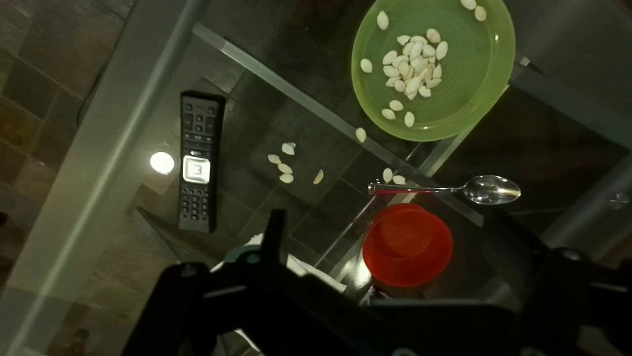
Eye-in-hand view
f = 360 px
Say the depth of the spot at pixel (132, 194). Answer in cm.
Estimated at 50.0 cm.
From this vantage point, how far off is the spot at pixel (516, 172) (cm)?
Around 49.0 cm.
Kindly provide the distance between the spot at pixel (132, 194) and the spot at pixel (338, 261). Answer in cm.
Looks like 30.6 cm.
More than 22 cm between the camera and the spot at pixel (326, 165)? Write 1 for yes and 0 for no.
1
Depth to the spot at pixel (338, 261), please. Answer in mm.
About 540 mm.
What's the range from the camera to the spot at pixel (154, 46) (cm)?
Around 42.6 cm.
